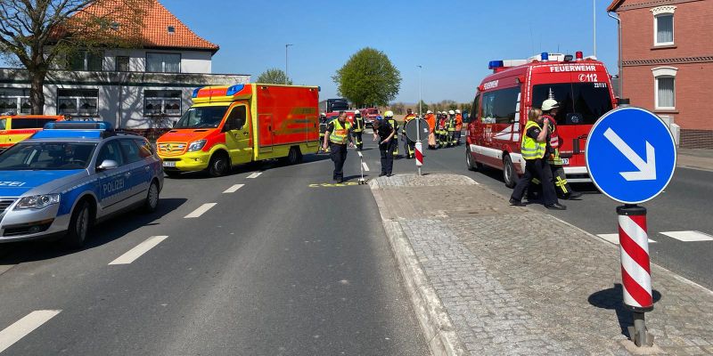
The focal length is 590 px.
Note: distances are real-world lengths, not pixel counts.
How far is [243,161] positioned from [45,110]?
87.3ft

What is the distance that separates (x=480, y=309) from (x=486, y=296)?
1.09 feet

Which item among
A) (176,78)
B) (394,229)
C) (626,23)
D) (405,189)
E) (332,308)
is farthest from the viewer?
(176,78)

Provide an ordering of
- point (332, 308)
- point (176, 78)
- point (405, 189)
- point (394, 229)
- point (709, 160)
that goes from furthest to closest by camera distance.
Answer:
point (176, 78) > point (709, 160) > point (405, 189) > point (394, 229) > point (332, 308)

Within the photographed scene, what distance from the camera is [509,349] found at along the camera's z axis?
149 inches

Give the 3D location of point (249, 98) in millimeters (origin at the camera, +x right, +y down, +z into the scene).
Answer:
(-3326, -2470, 18219)

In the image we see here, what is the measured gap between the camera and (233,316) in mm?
4875

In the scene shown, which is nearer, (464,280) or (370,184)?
(464,280)

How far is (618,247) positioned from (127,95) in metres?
38.1

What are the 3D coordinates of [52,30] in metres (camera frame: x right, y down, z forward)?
(-16.73, -8.11, 32.34)

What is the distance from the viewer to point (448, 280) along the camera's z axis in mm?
5406

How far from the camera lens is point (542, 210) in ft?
32.9

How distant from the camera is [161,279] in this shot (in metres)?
6.05

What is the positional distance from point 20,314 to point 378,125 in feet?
37.3

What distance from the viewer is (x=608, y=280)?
17.3ft

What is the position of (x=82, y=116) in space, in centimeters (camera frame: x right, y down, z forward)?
(-1799, -407, 3862)

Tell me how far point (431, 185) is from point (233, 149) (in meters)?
6.94

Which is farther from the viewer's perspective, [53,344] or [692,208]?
[692,208]

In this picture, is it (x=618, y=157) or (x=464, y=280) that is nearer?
(x=618, y=157)

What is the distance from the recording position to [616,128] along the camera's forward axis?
3816 mm

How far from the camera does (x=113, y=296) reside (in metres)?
5.44

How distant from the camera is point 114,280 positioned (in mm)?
6008

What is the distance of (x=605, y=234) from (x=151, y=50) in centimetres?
4216
